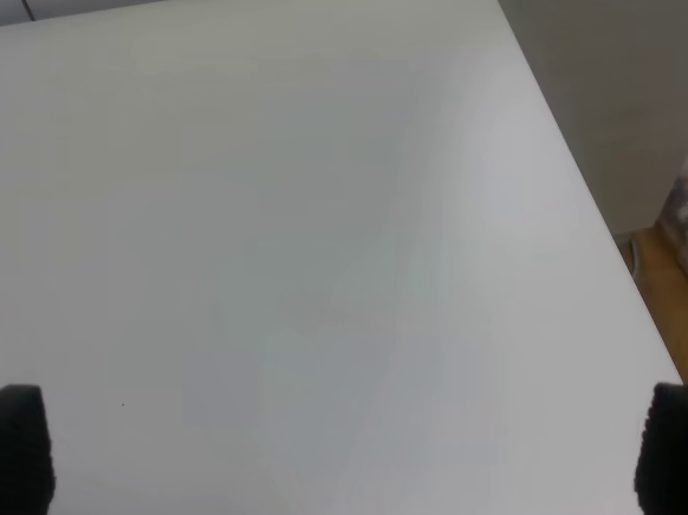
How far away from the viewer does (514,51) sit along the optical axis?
0.57m

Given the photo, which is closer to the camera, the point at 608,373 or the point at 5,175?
the point at 608,373

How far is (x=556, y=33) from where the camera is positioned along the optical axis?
913mm

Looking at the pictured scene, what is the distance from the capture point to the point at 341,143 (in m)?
0.51

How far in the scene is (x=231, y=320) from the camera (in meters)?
0.42

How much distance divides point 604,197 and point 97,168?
966 millimetres

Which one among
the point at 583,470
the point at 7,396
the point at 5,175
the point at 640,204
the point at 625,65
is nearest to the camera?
the point at 7,396

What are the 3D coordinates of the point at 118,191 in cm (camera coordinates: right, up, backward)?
(-15.3, 4.5, -49.0)

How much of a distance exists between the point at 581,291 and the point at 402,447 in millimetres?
145

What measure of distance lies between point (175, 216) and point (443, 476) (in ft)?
0.79

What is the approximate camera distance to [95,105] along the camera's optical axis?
54.9 centimetres

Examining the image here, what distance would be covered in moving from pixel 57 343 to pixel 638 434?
32.0cm

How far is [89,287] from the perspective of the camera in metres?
0.44

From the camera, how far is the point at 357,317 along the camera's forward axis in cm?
42.0

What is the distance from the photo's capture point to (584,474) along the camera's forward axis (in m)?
0.36

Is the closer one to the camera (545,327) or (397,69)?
(545,327)

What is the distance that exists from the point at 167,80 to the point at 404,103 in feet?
0.61

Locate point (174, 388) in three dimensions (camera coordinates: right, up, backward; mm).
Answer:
(-93, -72, -395)

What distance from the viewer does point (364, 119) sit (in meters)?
0.53

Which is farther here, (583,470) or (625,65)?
(625,65)

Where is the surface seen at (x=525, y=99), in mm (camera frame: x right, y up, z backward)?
(134, 117, -536)

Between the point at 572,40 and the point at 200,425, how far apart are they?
0.76 metres

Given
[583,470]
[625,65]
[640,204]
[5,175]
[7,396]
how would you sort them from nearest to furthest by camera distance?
[7,396]
[583,470]
[5,175]
[625,65]
[640,204]
